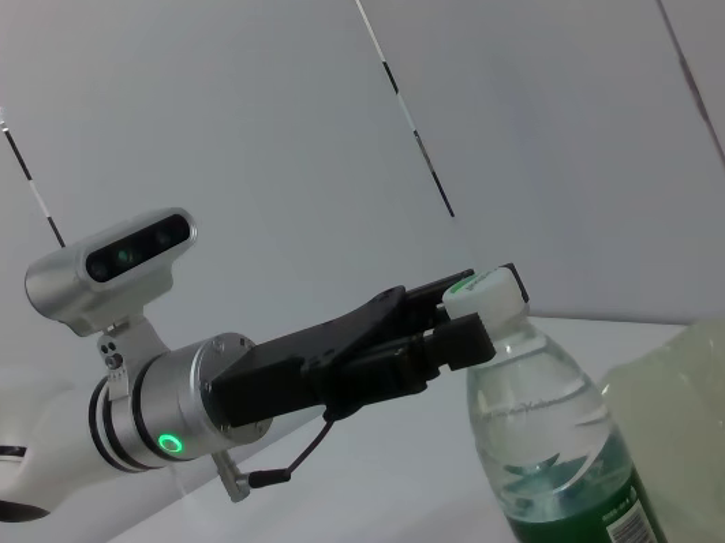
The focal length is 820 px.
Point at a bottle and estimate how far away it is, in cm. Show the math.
Position in the image: (550, 448)
Edge pixels: (476, 448), (601, 395)
Size in the image = √((601 − 476)² + (448 − 395)²) = 136 px
True size ≈ 5.9 cm
Depth = focal length × true size ÷ size in the image = 820 × 5.9 ÷ 136 = 35.6 cm
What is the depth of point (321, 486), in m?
0.71
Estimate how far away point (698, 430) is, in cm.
47.7
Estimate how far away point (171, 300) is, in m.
0.86
